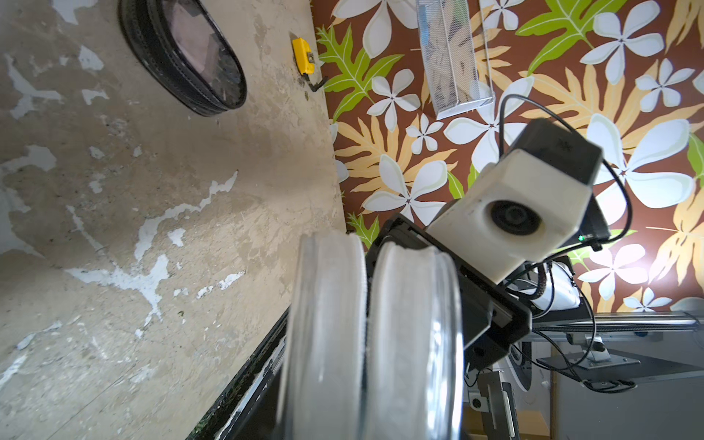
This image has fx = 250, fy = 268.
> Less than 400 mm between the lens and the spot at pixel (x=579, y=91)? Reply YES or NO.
NO
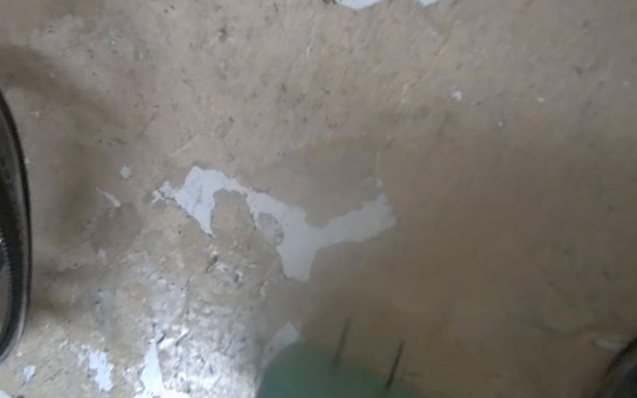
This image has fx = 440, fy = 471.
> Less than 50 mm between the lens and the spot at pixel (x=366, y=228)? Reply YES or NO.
NO
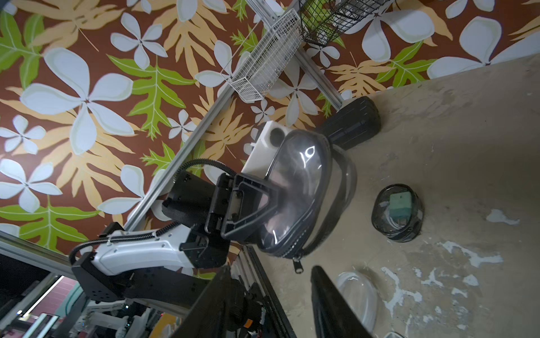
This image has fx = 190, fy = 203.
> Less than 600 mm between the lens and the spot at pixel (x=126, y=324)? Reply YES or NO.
NO
